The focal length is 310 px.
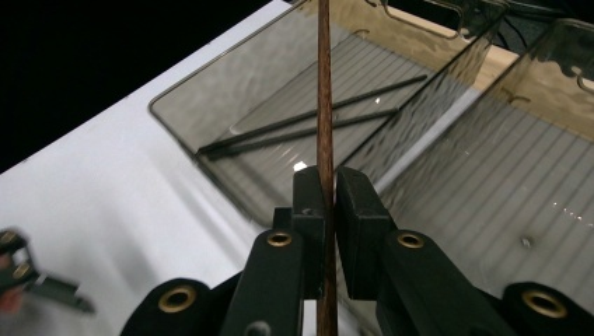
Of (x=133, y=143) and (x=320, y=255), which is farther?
(x=133, y=143)

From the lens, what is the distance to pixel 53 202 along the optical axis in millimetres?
302

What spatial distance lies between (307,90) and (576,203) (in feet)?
0.804

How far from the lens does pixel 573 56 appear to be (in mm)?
227

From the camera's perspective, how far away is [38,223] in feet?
0.957

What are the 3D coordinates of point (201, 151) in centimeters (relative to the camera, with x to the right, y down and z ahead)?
(-9.3, -1.7, 29.6)

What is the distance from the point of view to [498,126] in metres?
0.264

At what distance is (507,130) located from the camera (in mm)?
261

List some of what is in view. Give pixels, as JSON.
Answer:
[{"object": "thin brown chopstick", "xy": [322, 84]}]

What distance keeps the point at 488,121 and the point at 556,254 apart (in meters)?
0.112

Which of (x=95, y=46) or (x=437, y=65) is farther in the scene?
(x=95, y=46)

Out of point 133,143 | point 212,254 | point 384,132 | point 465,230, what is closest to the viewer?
point 384,132

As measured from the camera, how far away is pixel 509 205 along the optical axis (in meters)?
0.227

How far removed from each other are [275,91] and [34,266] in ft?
0.811

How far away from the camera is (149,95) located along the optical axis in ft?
1.204

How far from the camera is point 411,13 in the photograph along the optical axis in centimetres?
30.9

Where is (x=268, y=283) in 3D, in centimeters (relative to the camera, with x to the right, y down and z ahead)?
(-0.5, 2.1, 5.6)

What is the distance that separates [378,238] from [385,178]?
0.635 feet
